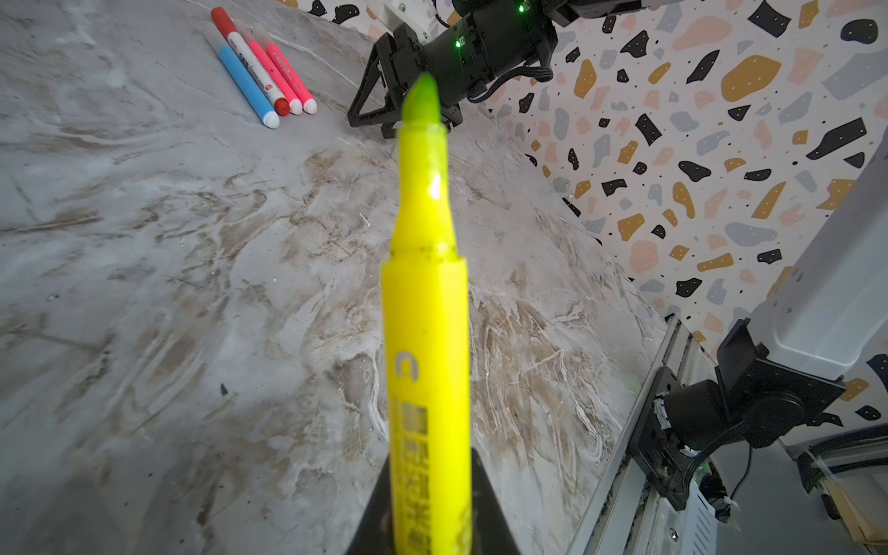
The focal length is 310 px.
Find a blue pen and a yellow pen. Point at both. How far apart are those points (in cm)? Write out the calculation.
Blue pen: pixel (236, 68), depth ≈ 31.1 cm
Yellow pen: pixel (433, 411), depth ≈ 5.2 cm
Gap in the image plane ≈ 30.2 cm
Depth gap = 31.1 − 5.2 = 25.9 cm
Total distance = √(gap in the image plane² + depth gap²) = √(30.2² + 25.9²) = 39.8 cm
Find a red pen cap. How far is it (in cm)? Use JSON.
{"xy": [223, 21], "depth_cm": 33.6}
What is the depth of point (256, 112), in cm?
30.4
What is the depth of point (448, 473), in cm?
5.5
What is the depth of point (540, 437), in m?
0.276
